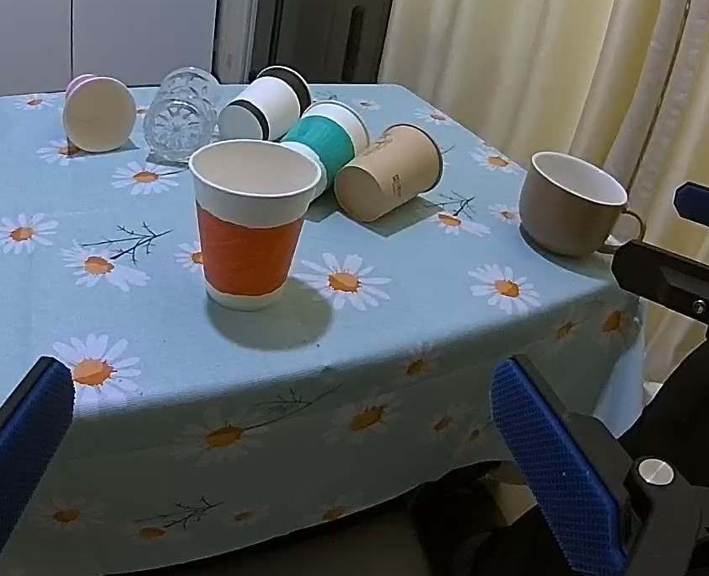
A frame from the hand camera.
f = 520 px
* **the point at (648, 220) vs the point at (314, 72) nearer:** the point at (648, 220)
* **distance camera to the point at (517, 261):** 17.5 inches
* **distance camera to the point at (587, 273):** 17.6 inches
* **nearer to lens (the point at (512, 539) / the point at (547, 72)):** the point at (512, 539)
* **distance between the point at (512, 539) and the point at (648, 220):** 28.9 inches
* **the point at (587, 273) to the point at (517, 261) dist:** 2.9 inches
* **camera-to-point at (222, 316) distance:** 12.6 inches
